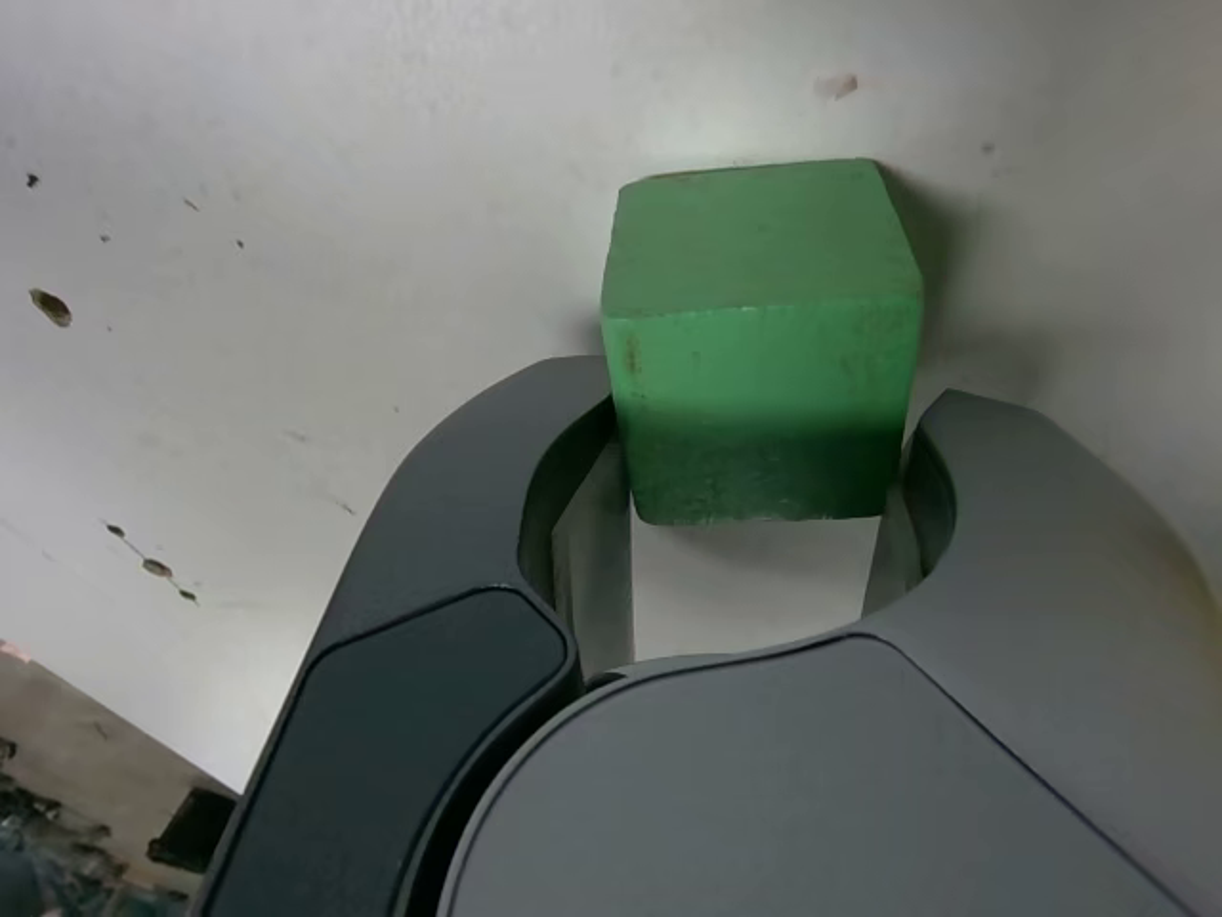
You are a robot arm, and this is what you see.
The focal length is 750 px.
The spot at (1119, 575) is 2.6 in above the table.
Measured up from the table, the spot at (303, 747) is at 3.7 in.
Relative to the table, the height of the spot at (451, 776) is 3.7 in.
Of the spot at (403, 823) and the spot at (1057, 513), the spot at (1057, 513) is lower.
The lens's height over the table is 4.5 in.
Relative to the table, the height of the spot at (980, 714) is 3.3 in.
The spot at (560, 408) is 1.7 in above the table.
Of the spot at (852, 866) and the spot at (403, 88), the spot at (403, 88) is lower.
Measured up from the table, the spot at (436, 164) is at 0.0 in.
